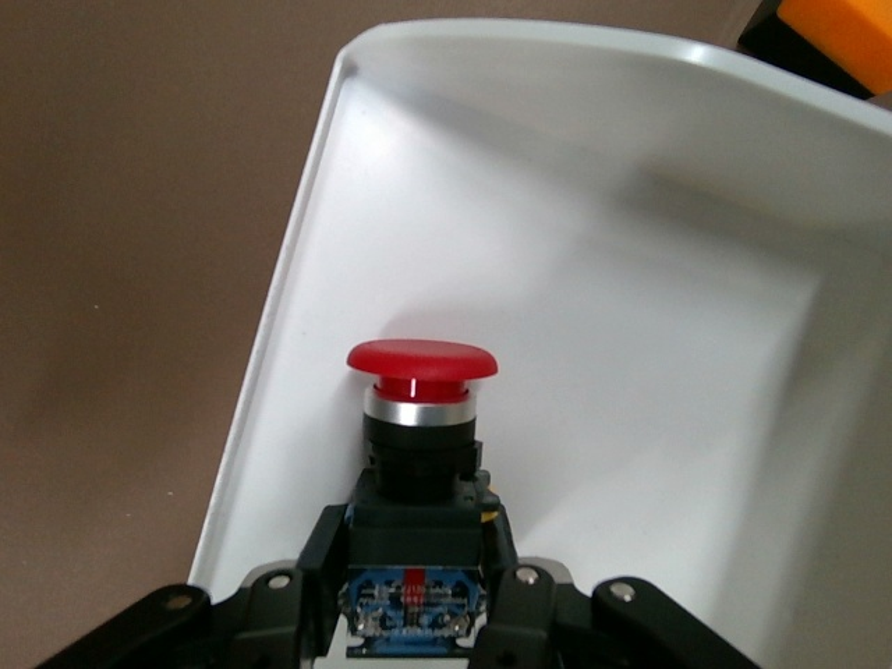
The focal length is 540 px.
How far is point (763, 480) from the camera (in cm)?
17.8
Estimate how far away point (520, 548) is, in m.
0.177
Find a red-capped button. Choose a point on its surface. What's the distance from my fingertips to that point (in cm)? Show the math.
Where the fingertips would meet: at (413, 533), depth ~ 16.4 cm
Red-capped button: at (420, 370), depth ~ 12.9 cm
Ahead = object depth - fingertip depth = 12.9 - 16.4 = -3.5 cm
Right of the fingertips ~ 0.4 cm
Down from the fingertips ~ -5.2 cm
Total distance = sqrt(ahead**2 + right**2 + down**2) = sqrt((-3.5)**2 + 0.4**2 + (-5.2)**2) = 6.3 cm
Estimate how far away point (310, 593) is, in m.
0.120
